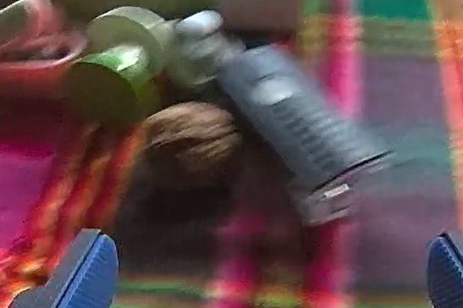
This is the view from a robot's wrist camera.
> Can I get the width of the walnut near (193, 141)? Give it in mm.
approximately 29 mm
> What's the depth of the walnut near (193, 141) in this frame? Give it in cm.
approximately 15.5 cm
